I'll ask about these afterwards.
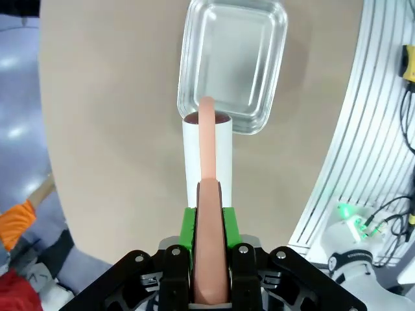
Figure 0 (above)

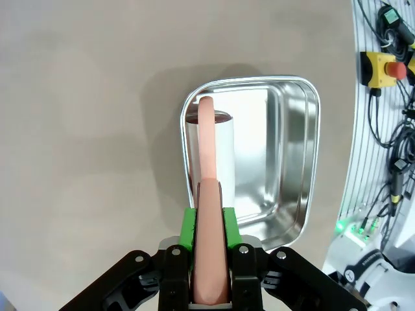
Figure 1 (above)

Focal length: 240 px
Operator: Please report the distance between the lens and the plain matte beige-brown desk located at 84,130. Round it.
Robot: Roughly 8 in
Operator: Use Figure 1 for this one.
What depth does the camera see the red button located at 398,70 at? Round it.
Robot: Roughly 13 in
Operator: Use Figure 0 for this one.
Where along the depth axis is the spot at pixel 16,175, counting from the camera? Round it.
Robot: Roughly 72 in
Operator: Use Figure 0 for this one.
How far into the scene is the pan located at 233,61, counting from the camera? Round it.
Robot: Roughly 13 in
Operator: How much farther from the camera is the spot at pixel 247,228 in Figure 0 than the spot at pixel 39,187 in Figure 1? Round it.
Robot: 10 in
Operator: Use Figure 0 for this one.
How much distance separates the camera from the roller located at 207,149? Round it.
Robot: Roughly 6 in
